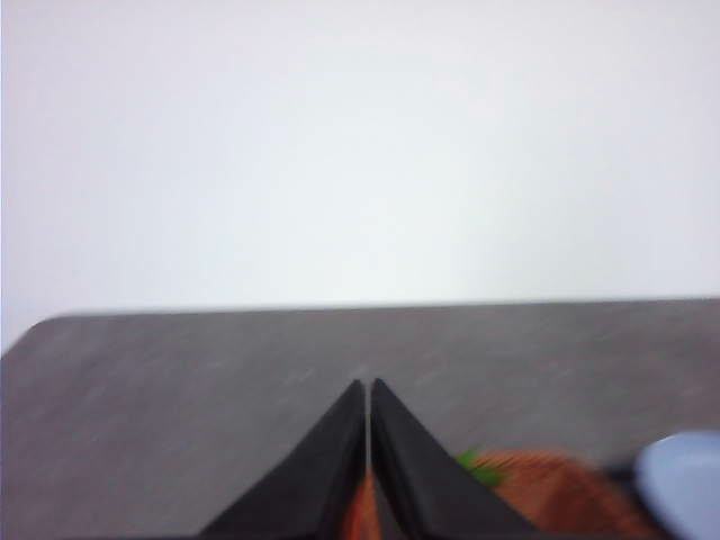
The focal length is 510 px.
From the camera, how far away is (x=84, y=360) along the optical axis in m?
0.652

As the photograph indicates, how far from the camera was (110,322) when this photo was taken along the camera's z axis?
753 mm

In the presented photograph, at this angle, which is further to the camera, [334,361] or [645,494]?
[334,361]

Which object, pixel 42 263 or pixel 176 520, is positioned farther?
pixel 42 263

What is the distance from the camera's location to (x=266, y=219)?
75.6 centimetres

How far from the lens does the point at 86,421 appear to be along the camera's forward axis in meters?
0.540

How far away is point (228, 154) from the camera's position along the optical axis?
0.714 meters

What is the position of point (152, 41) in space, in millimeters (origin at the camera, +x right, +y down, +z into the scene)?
(-281, -289, 651)

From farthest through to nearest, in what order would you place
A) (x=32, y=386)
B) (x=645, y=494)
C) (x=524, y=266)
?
(x=524, y=266) → (x=32, y=386) → (x=645, y=494)

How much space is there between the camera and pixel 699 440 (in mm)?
532

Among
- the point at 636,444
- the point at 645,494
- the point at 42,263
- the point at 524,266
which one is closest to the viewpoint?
the point at 645,494

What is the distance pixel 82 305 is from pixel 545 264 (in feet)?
2.410

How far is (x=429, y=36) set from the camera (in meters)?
0.706

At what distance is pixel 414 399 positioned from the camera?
605 mm

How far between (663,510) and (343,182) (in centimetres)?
54.8

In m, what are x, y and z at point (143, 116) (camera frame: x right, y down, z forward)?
(-0.305, -0.202, 0.679)

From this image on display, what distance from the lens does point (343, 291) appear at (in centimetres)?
82.4

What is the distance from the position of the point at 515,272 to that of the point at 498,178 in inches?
6.80

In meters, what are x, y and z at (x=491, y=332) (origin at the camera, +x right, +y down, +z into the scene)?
(0.178, 0.097, 0.782)

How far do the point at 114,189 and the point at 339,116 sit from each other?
32.5 cm

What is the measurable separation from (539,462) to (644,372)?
1.146ft

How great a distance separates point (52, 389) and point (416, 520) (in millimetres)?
648

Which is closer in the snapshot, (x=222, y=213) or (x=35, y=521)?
(x=35, y=521)
